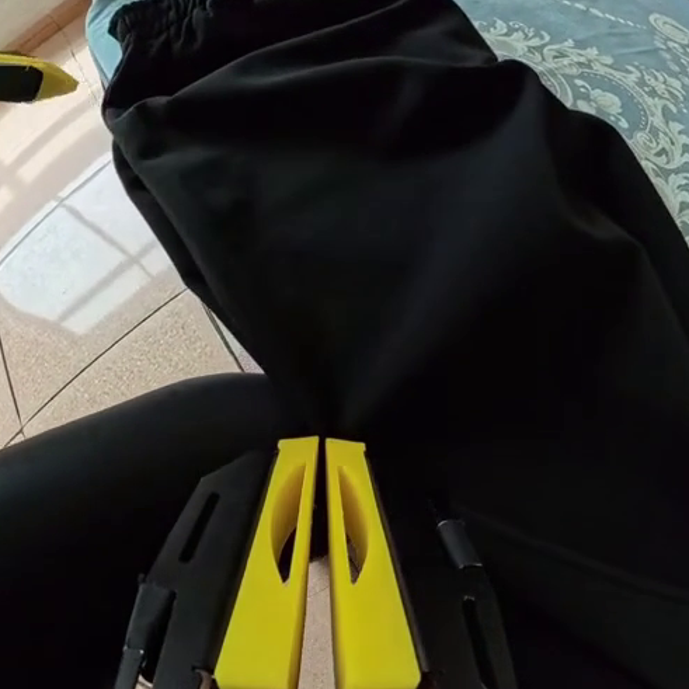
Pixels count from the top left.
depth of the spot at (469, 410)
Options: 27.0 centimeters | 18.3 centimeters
18.3 centimeters
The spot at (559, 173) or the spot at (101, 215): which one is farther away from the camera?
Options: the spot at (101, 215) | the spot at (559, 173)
the spot at (101, 215)
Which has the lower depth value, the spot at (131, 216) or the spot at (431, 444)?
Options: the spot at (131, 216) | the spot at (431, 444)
the spot at (431, 444)
